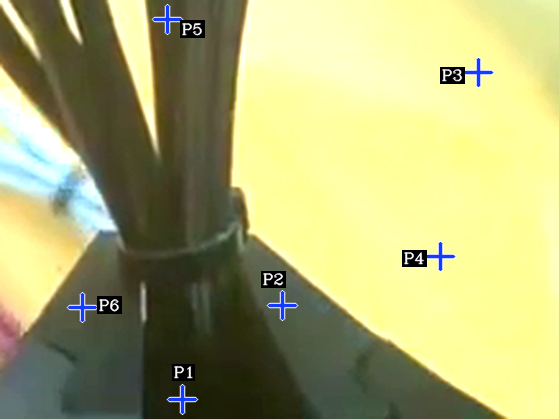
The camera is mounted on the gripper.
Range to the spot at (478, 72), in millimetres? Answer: 276 mm
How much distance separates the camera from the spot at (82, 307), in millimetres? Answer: 82 mm
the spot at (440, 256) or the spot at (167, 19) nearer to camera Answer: the spot at (167, 19)
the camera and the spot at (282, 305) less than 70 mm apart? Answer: no
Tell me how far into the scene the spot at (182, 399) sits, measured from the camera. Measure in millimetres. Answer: 94 mm
